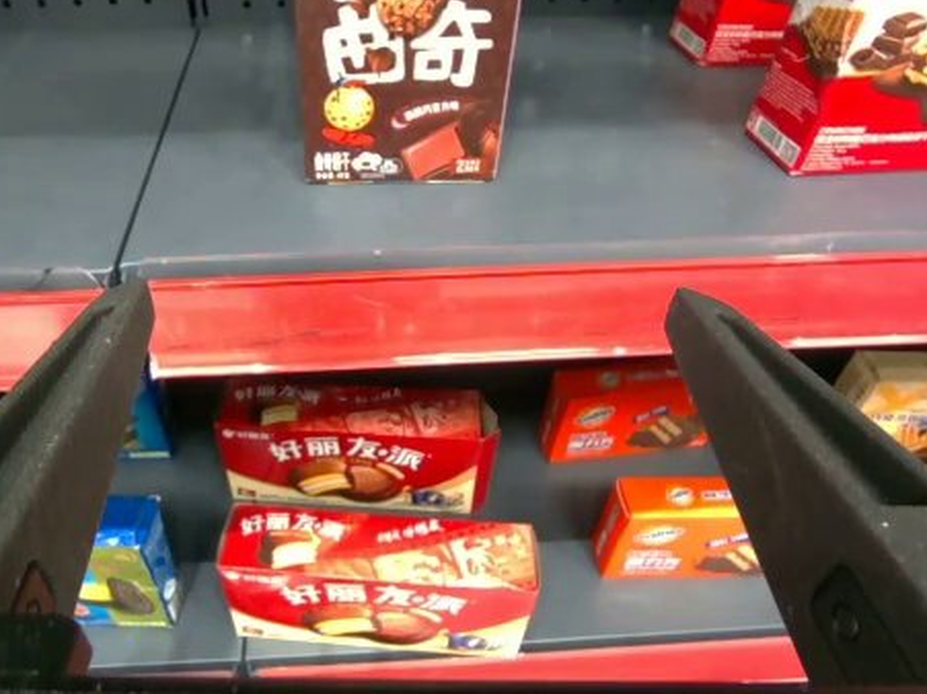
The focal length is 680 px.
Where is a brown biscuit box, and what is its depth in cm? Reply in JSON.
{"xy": [403, 15], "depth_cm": 27.3}
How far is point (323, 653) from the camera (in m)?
0.571
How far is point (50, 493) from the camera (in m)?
0.082
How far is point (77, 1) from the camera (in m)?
0.491
